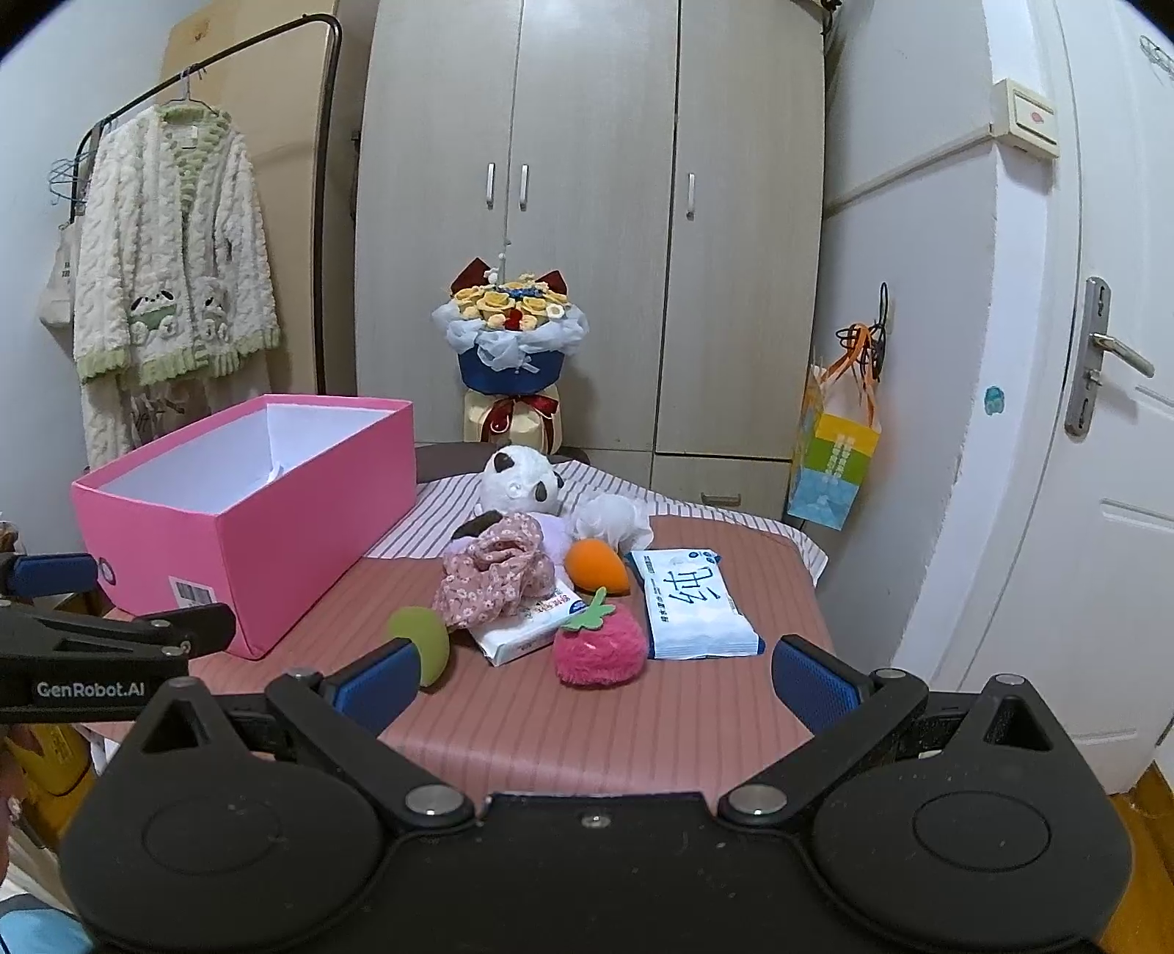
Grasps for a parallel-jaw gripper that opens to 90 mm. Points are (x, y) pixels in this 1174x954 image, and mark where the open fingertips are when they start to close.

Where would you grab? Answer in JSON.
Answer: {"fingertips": [[550, 636], [660, 682]]}

